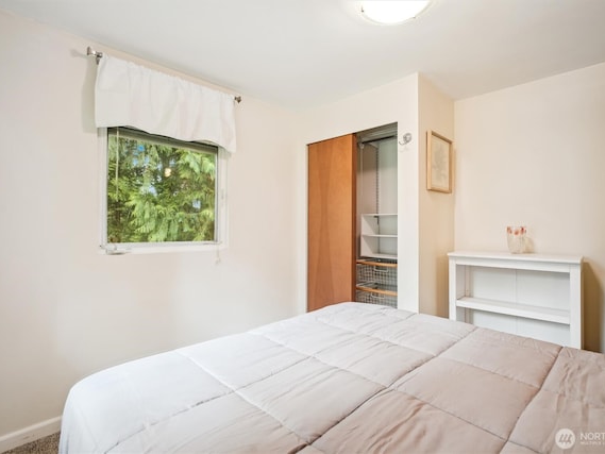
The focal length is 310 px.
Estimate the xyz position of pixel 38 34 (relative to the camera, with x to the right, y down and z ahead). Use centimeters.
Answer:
(-152, -111, 182)

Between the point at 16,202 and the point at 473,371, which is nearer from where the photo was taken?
the point at 473,371

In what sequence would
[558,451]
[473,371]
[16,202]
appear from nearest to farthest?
[558,451] → [473,371] → [16,202]

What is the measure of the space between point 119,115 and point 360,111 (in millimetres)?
1880

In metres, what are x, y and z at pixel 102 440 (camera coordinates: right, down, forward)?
(-0.49, 0.53, 0.77)

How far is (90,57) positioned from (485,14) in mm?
2383

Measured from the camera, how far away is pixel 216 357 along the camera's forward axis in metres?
1.20

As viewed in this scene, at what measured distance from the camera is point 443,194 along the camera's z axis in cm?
273

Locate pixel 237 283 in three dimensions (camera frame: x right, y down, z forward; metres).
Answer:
(-0.57, 0.50, 2.72)

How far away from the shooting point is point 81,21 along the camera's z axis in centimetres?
182

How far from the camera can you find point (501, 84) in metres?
2.53

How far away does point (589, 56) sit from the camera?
2095 mm

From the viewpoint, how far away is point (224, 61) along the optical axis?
7.36 feet

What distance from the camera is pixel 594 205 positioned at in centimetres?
220

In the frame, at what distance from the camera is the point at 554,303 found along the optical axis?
7.58 ft

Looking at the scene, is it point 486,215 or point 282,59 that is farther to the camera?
point 486,215

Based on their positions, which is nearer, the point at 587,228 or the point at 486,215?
the point at 587,228

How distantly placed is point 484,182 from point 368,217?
116cm

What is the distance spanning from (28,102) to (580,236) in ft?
12.3

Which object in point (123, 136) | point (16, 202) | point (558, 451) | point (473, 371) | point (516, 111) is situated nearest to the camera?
point (558, 451)

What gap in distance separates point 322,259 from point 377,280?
598 mm

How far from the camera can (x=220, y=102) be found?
252cm

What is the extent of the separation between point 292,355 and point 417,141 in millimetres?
1887
